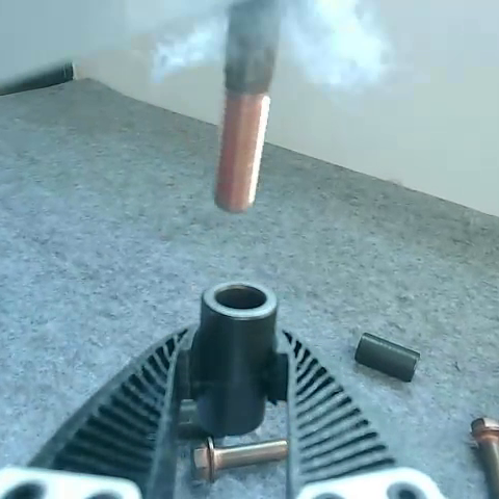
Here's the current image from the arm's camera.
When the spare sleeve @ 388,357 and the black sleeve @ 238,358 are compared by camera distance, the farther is the spare sleeve.
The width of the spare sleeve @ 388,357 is 1.9 cm.
